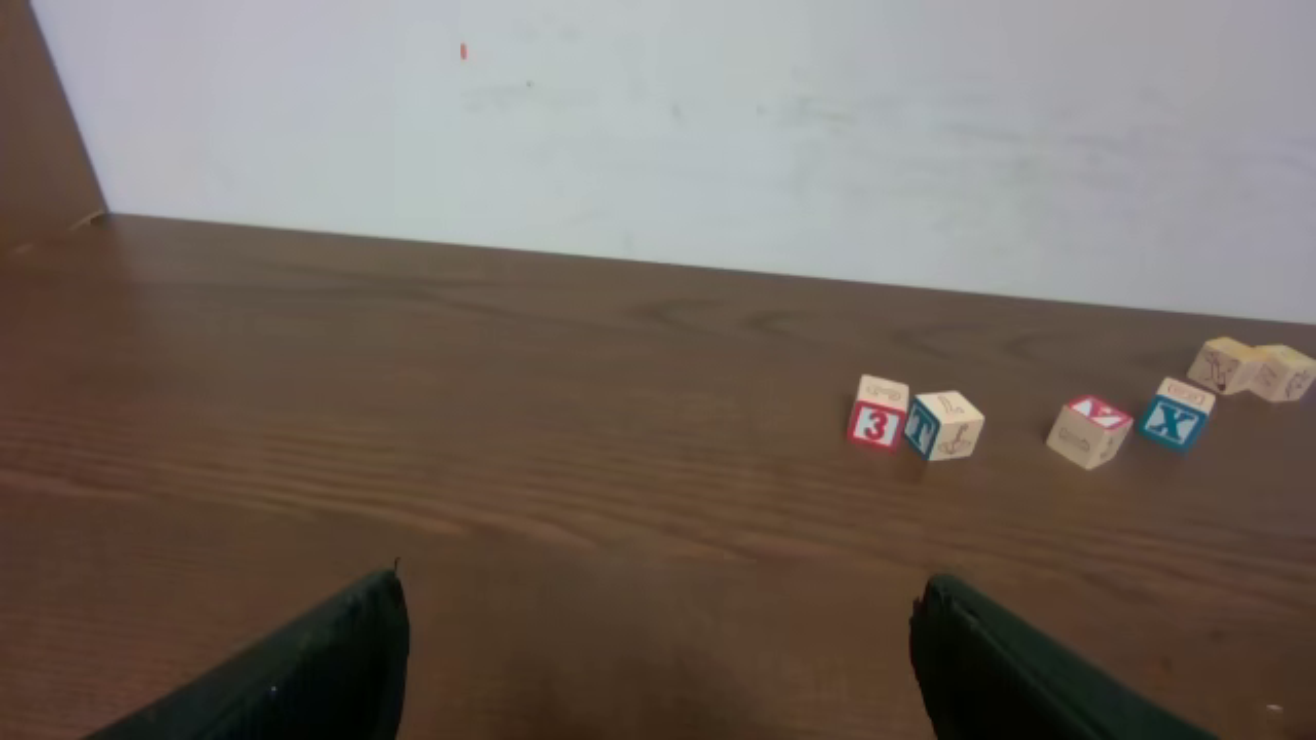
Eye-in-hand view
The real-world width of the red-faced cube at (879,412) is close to three centimetres.
